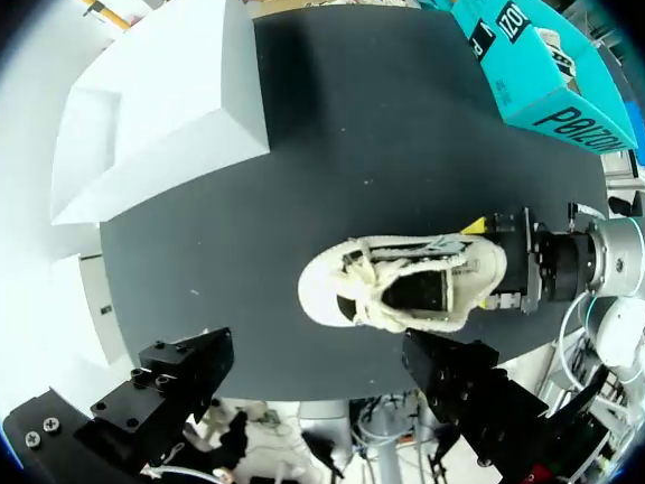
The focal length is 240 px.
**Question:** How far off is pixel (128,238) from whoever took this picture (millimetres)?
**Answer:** Depth: 318 mm.

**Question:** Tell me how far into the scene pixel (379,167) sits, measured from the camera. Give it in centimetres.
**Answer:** Approximately 28.5 cm.

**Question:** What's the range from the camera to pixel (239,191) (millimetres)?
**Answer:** About 298 mm from the camera.

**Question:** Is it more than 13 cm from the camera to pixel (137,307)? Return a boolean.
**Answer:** true

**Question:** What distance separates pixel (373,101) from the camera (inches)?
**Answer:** Approximately 10.9 in.

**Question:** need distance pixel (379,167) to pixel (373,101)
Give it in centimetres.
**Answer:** It comes to 9.7 cm.

